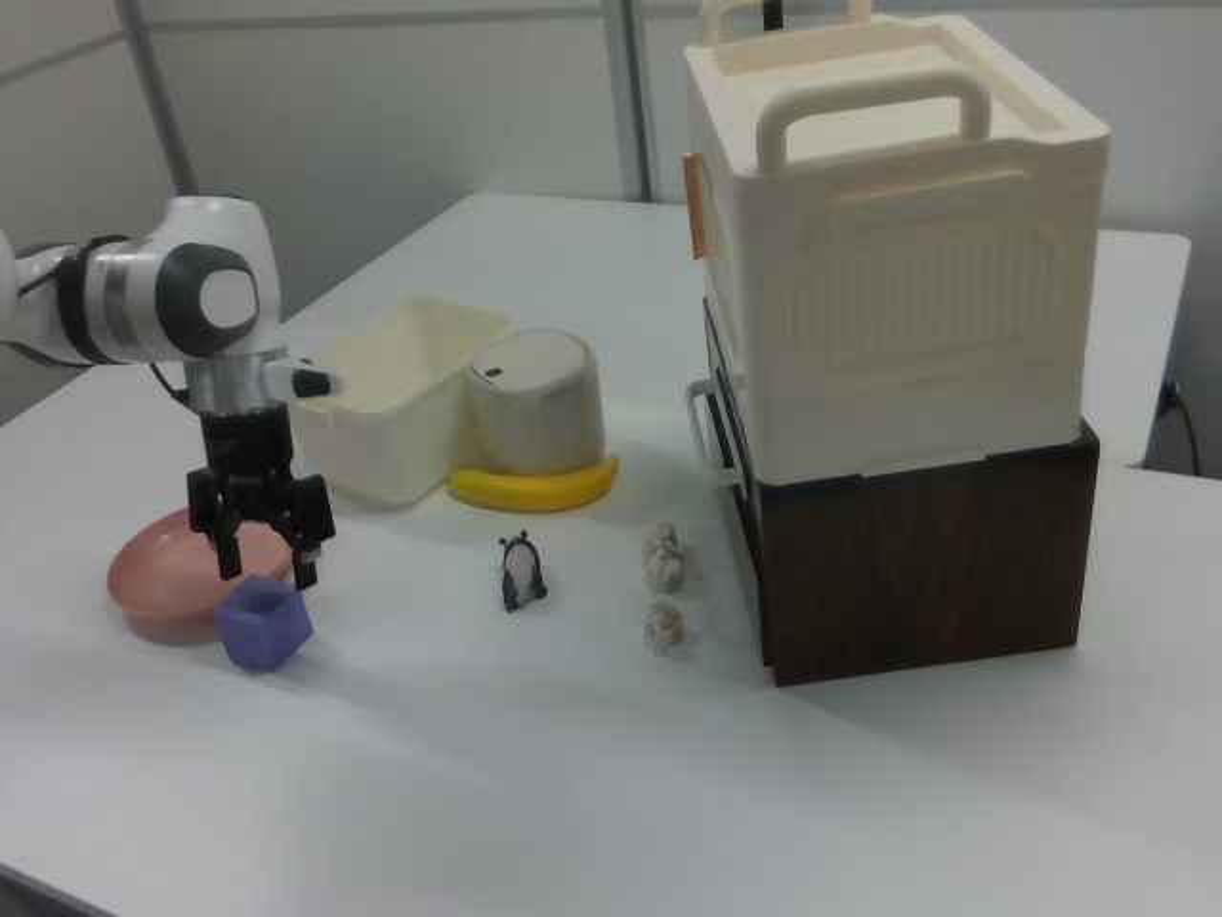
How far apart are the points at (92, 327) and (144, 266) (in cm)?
6.5
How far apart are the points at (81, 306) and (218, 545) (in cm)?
27.6
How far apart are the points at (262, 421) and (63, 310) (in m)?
0.18
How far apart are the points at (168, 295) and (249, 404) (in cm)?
14.2
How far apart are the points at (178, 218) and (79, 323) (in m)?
0.12
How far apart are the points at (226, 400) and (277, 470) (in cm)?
7.8
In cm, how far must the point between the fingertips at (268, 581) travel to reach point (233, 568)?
4.4
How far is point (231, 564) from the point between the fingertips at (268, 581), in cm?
4.5
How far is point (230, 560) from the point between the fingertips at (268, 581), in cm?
4.6
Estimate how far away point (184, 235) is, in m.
0.92
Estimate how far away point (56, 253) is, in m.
0.92
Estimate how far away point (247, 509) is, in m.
1.05
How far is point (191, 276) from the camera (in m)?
0.89
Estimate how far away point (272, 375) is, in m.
1.00
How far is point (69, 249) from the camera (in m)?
0.92
